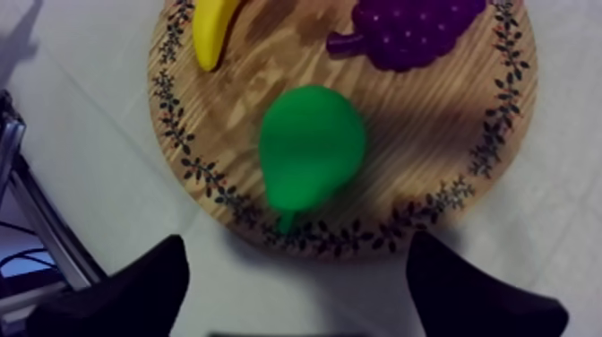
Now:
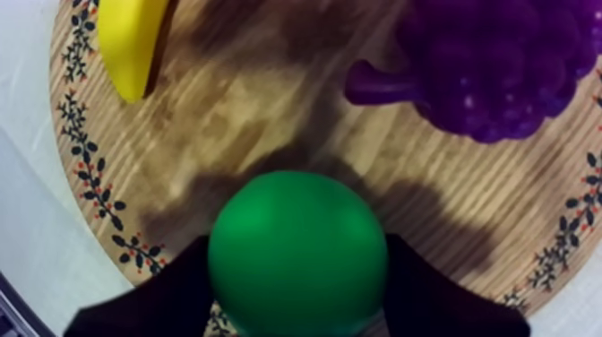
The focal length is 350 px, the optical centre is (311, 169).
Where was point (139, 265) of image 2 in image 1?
[197, 178]
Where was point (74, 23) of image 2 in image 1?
[169, 29]
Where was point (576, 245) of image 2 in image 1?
[502, 142]
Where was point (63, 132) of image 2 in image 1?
[155, 94]
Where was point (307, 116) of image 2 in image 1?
[311, 74]
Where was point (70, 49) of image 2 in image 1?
[165, 44]
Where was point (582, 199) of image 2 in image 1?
[498, 109]
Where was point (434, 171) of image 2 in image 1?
[388, 99]
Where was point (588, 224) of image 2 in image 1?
[507, 127]
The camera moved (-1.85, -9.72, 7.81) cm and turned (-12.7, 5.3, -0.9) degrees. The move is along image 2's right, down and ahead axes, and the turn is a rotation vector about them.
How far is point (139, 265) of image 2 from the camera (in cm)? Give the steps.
In image 1: (197, 178)
Lens distortion: too large to triangulate
Depth by eye ≈ 15.6 cm
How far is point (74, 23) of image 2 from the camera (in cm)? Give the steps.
In image 1: (169, 29)
Lens distortion: too large to triangulate
Depth by eye ≈ 13.7 cm
